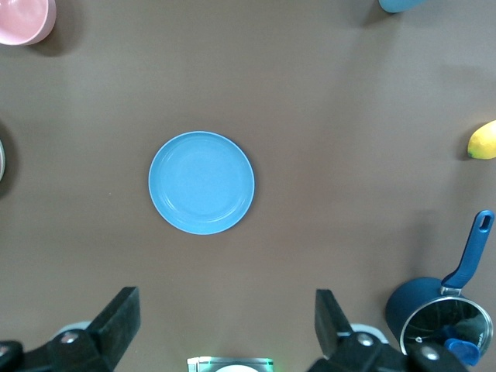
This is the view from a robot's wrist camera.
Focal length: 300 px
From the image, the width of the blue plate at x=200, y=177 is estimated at 20 centimetres.
